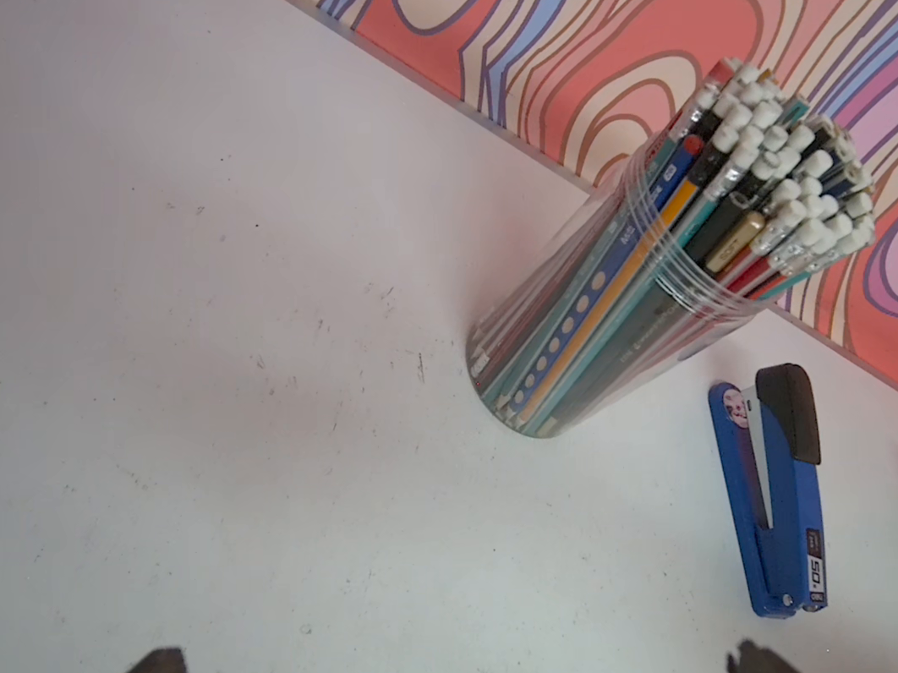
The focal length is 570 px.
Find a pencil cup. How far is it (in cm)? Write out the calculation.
Position in the image: (618, 308)
Opposite edges: (555, 236), (641, 382)
Span in pixels = sqrt((641 - 555)^2 + (382 - 236)^2) = 169 px
Real span ≈ 7.7 cm
Depth = focal length * real span / span in pixels = 570 * 7.7 / 169 = 26.0 cm
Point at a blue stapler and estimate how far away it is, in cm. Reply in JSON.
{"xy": [765, 420], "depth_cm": 37.8}
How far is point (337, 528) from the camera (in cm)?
25.8
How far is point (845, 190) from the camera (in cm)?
19.7
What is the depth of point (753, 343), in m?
0.477
